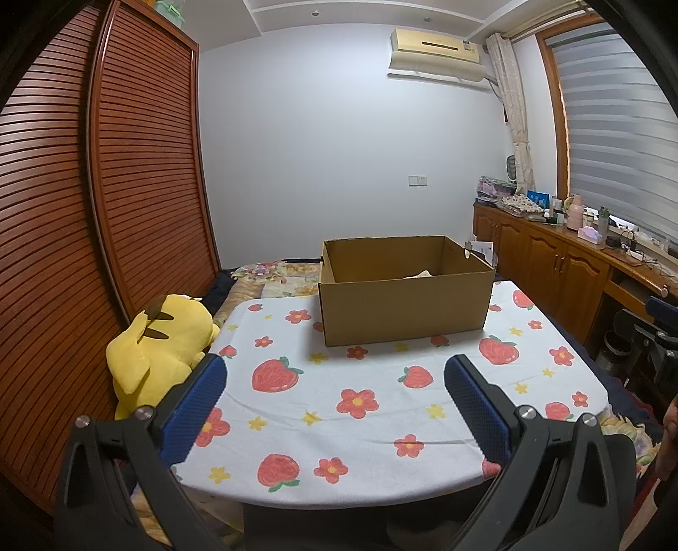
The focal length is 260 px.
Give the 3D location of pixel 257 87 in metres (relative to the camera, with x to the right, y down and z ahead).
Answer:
(-0.670, -1.626, 1.672)

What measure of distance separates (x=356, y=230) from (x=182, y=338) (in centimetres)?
185.6

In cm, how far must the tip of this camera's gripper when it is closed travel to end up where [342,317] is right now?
28.4

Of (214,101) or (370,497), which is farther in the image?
(214,101)

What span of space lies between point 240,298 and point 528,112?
257.5 cm

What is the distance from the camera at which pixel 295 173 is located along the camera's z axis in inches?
79.58

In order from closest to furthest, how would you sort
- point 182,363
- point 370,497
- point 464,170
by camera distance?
point 370,497, point 182,363, point 464,170

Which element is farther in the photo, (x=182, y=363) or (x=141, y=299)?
(x=141, y=299)

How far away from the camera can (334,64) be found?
1621 millimetres

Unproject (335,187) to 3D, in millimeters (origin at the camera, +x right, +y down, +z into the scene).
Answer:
(-5, -781, 2094)

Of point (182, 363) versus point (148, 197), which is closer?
point (182, 363)

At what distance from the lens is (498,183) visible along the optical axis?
182.3cm

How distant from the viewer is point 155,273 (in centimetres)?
75.0

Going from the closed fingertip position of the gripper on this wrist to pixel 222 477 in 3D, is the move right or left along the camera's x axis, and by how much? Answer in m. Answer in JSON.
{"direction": "left", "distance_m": 0.130}

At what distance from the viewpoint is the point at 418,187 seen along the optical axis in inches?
82.95

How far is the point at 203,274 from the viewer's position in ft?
3.720

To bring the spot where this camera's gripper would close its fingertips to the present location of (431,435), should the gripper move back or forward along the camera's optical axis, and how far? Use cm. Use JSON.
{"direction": "forward", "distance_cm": 12.8}

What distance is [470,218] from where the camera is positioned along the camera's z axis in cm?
222.4

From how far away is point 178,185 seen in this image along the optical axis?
91.1cm

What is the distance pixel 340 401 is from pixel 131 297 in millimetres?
701

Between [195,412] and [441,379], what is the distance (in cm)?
35.4

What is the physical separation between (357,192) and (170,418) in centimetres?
221.6

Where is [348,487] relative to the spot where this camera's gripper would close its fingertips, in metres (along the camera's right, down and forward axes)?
(0.012, 0.182, 0.079)

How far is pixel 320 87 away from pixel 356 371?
2191mm

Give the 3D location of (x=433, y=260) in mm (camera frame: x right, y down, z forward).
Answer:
(242, -52, 618)

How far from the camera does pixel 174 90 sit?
2.439 feet

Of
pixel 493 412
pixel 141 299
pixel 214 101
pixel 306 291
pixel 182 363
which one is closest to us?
pixel 493 412
